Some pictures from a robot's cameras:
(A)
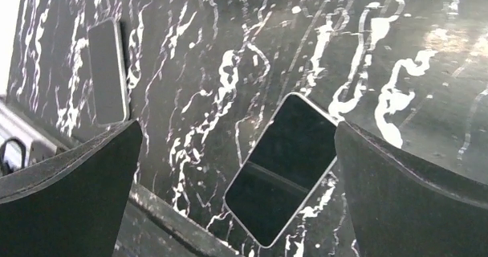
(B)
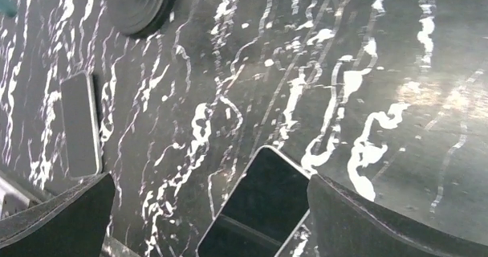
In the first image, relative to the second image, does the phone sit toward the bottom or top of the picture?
top
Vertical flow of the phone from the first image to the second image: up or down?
down
